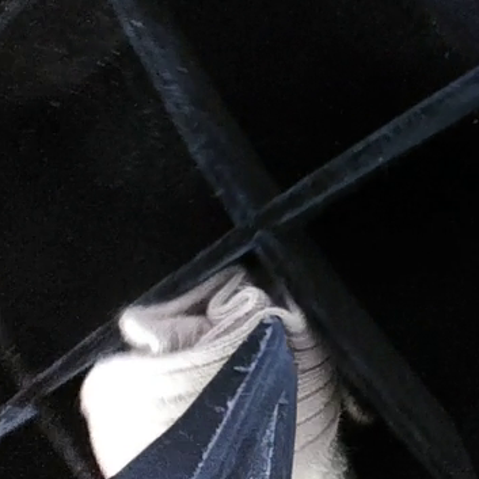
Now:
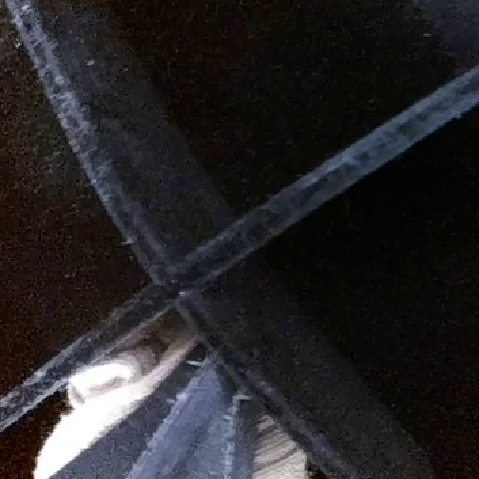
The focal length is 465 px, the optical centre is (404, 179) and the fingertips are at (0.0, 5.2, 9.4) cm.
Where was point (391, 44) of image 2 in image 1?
[418, 62]
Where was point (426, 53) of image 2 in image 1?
[445, 67]
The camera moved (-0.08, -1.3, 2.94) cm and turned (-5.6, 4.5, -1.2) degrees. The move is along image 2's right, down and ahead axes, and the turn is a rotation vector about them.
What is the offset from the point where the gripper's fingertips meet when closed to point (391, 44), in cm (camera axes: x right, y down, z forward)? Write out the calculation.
In image 1: (418, 62)
Lens distortion: too large to triangulate
Estimated depth ≈ 13.3 cm
Right of the camera = (x - centre x) * depth / focal length = (391 - 404) * 13.3 / 465 = -0.4 cm
Down from the camera = (y - centre y) * depth / focal length = (44 - 179) * 13.3 / 465 = -3.9 cm
Offset = (right, down, depth) - fingertips = (-0.4, -3.9, 13.3) - (0.0, 5.2, 9.4) = (-0.4, -9.1, 3.9) cm
Is that point where the fingertips would close? no
